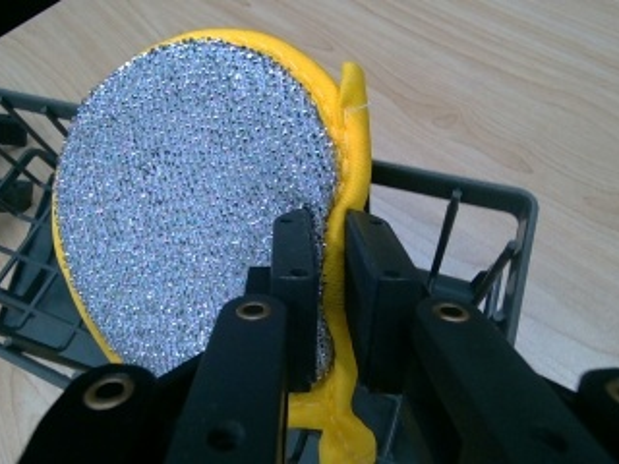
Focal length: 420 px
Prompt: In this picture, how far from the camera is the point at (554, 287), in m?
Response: Its depth is about 0.202 metres.

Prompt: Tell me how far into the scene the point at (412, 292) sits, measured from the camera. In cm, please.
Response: Depth: 7.8 centimetres.

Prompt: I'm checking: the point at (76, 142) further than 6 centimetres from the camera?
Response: yes

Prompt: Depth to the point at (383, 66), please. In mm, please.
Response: Roughly 291 millimetres.

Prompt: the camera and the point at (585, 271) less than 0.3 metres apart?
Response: yes

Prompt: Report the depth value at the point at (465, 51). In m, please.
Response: I'd say 0.287 metres.

